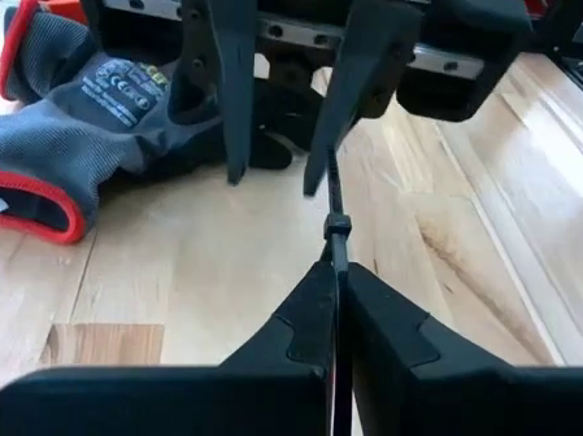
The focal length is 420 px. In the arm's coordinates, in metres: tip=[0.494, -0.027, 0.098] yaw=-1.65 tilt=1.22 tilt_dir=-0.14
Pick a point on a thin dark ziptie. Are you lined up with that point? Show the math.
Thin dark ziptie: pixel (336, 235)
Going straight down, the gripper lands at: (289, 423)
Error right in the picture ≈ -0.001 m
Error up in the picture ≈ 0.006 m
Picture right, in the arm's axes = (cos(yaw), sin(yaw)) = (cos(-1.65), sin(-1.65)) = (-0.079, -0.997)
Picture up, in the arm's axes = (-sin(yaw), cos(yaw)) = (0.997, -0.079)
Move = error right * picture right + error up * picture up = -0.001 * (-0.079, -0.997) + 0.006 * (0.997, -0.079) = (0.006, 0.001) m
New position = tip + move = (0.494, -0.027) + (0.006, 0.001) = (0.500, -0.026) m
Length of the move = sqrt(0.006^2 + 0.001^2) = 0.006 m
Lined up (within 0.02 m)? 0.006 < 0.02, so yes
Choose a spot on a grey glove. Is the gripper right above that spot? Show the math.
Grey glove: pixel (75, 105)
Going straight down, the gripper lands at: (289, 423)
Error right in the picture ≈ -0.131 m
Error up in the picture ≈ 0.145 m
Picture right, in the arm's axes = (cos(yaw), sin(yaw)) = (cos(-1.65), sin(-1.65)) = (-0.079, -0.997)
Picture up, in the arm's axes = (-sin(yaw), cos(yaw)) = (0.997, -0.079)
Move = error right * picture right + error up * picture up = -0.131 * (-0.079, -0.997) + 0.145 * (0.997, -0.079) = (0.155, 0.119) m
New position = tip + move = (0.494, -0.027) + (0.155, 0.119) = (0.649, 0.092) m
Length of the move = sqrt(0.155^2 + 0.119^2) = 0.195 m
Lined up (within 0.02 m)? 0.195 >= 0.02, so no
